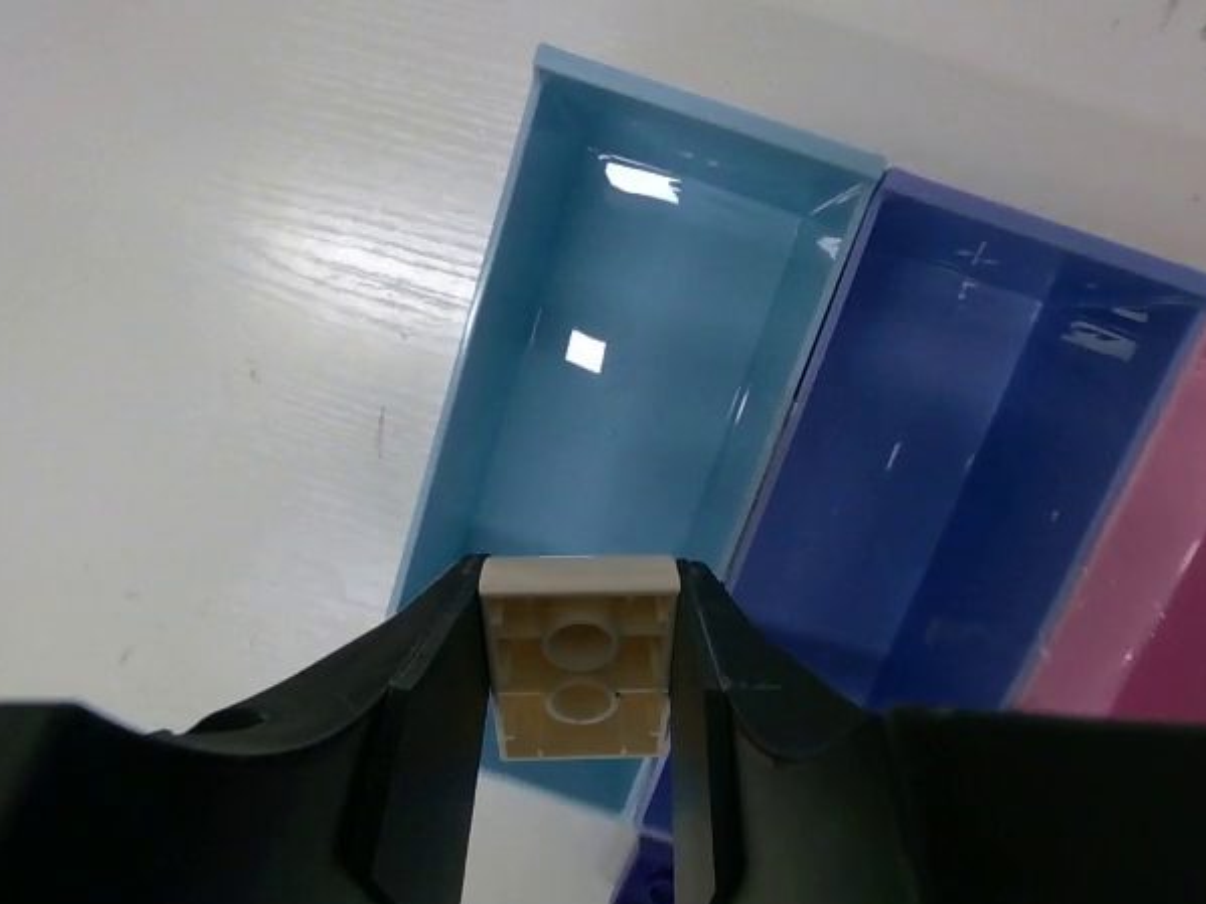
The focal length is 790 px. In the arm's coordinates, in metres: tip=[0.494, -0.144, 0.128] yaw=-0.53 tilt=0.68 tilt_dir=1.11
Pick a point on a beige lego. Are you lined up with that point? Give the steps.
Beige lego: at (578, 625)
Where the gripper would land if lowered straight down: (571, 578)
Gap right in the image ≈ 0.003 m
Gap up in the image ≈ -0.002 m
Image right, in the arm's axes = (cos(yaw), sin(yaw)) = (cos(-0.53), sin(-0.53)) = (0.863, -0.506)
Image up, in the arm's axes = (-sin(yaw), cos(yaw)) = (0.506, 0.863)
Move = gap right × image right + gap up × image up = 0.003 × (0.863, -0.506) + (-0.002) × (0.506, 0.863) = (0.002, -0.003) m
Target = tip + move = (0.494, -0.144) + (0.002, -0.003) = (0.496, -0.147) m
Distance to move = √(0.002² + (-0.003)²) = 0.004 m
Lined up (within 0.02 m)? 0.004 < 0.02, so yes
